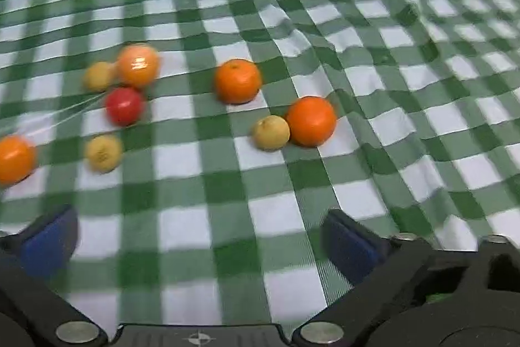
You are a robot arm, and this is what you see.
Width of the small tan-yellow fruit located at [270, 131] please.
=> Roughly 27 mm.
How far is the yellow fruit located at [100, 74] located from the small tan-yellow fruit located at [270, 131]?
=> Roughly 159 mm.
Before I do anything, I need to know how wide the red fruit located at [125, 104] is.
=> Roughly 31 mm.
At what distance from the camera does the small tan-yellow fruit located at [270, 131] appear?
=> Roughly 293 mm.
